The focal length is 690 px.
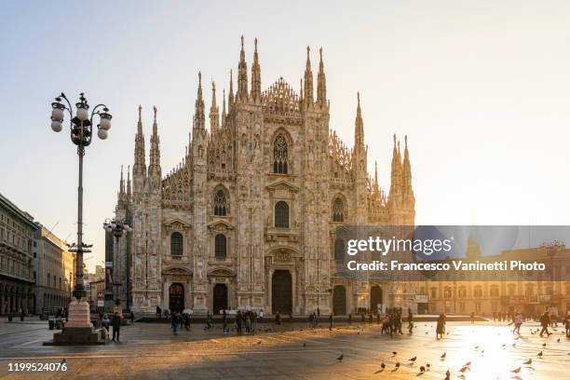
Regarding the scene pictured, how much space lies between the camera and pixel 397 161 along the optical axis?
235 feet

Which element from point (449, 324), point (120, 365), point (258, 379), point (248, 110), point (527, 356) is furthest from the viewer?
point (248, 110)

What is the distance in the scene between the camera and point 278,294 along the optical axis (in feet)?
216

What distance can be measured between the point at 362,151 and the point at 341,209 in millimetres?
6167

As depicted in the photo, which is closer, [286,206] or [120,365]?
[120,365]

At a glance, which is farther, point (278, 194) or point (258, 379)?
point (278, 194)

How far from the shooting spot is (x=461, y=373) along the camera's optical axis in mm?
19156

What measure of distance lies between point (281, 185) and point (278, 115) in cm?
682

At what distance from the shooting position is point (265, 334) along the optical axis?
3897 cm

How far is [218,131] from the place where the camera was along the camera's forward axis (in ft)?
230

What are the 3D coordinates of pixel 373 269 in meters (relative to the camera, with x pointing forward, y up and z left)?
(68.12, -7.88, -8.71)

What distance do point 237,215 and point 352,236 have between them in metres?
12.0

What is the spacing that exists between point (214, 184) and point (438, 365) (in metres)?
44.0

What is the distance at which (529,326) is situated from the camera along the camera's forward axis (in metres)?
53.9

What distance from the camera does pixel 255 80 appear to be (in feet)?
215

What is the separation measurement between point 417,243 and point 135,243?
28.9 metres

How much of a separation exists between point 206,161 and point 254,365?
42810 mm

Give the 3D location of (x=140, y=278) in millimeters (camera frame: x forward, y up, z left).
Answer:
(59656, -7712, 12557)

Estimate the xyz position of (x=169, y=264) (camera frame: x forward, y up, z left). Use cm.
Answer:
(6128, -668, 1024)

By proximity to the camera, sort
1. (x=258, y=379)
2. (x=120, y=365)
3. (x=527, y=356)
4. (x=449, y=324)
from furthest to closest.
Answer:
(x=449, y=324)
(x=527, y=356)
(x=120, y=365)
(x=258, y=379)

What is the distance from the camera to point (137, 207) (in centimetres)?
6016

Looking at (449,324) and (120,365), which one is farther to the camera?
(449,324)

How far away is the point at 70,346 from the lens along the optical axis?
2880cm
